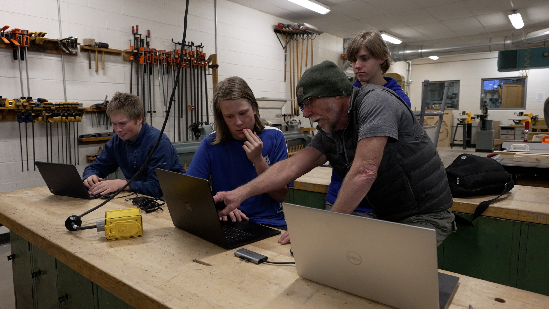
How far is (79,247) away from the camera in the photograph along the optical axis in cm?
111

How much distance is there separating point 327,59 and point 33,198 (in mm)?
6523

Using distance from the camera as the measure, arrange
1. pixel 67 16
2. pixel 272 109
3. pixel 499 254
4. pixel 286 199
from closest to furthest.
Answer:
pixel 499 254
pixel 286 199
pixel 67 16
pixel 272 109

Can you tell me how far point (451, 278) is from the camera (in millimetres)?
891

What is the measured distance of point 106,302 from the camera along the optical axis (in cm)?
118

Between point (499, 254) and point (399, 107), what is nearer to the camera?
point (399, 107)

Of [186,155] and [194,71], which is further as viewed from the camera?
[194,71]

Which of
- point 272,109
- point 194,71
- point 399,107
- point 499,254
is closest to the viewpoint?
point 399,107

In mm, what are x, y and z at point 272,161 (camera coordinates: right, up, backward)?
(-8, -31, -1622)

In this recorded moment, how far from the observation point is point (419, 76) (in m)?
10.7

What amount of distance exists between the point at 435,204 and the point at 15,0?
3682 millimetres

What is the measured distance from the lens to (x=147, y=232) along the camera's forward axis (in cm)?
126

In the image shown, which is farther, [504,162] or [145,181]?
[504,162]

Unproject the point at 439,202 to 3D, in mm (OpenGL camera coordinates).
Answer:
(590, -171, -1282)

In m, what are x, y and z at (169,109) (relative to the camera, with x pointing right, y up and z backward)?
(-0.34, 0.15, -1.14)

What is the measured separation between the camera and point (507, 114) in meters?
9.47

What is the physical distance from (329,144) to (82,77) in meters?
3.16

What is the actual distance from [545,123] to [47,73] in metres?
7.31

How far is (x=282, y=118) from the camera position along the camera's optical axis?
19.6 ft

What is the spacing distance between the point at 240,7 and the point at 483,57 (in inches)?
296

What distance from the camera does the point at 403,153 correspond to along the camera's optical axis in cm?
119

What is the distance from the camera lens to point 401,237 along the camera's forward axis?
2.19 feet

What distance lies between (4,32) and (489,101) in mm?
10644
